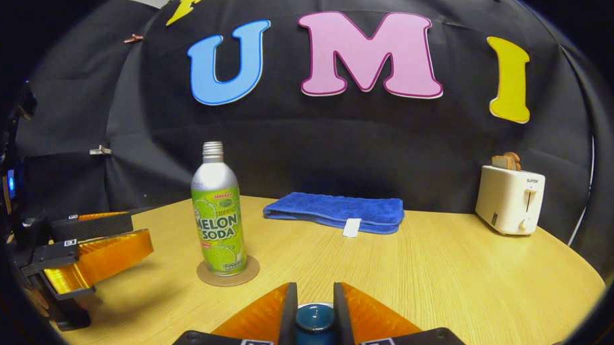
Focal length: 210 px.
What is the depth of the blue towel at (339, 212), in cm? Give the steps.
Actual size ≈ 37.2 cm
Endpoints: (264, 208), (403, 216)
Apparent size = sqrt((403 - 264)^2 + (216 - 208)^2) = 139 px
Distance from the camera = focal length * actual size / apparent size = 210 * 37.2 / 139 = 56.2 cm
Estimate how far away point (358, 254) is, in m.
0.362
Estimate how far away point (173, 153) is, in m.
0.767
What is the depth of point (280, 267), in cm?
31.5
